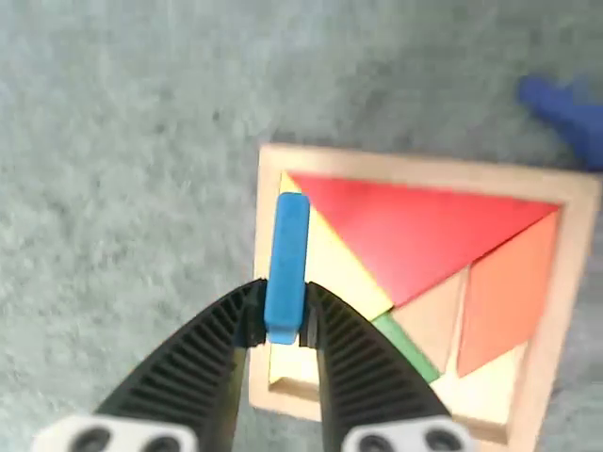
How far away from the viewer does the square wooden tray located at 415,169 sit? No need to be exact. -> roughly 0.16 m
Please identify which of the spot at pixel 491,321 and the spot at pixel 177,349 is nearest the camera. -> the spot at pixel 177,349
please estimate depth for the spot at pixel 323,323
No need to be exact. -> roughly 0.11 m
